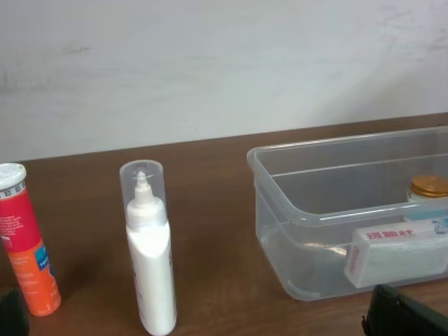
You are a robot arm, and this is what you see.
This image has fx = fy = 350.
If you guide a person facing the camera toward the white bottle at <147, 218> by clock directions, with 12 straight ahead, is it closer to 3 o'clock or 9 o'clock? 3 o'clock.
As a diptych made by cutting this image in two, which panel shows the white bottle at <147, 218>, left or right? Left.
